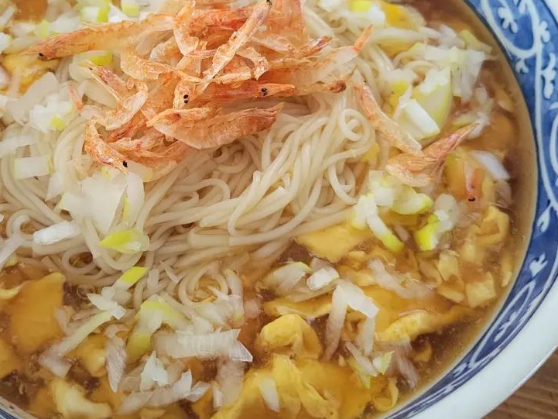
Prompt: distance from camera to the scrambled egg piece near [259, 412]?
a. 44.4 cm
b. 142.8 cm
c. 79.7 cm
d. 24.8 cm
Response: d. 24.8 cm

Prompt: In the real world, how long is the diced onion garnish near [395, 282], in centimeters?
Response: 1.6 cm

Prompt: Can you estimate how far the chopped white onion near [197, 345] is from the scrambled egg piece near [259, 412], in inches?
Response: 0.9 in

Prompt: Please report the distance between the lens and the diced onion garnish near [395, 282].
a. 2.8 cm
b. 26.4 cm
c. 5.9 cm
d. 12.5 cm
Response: b. 26.4 cm

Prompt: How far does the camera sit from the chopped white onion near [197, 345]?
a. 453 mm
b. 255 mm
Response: b. 255 mm

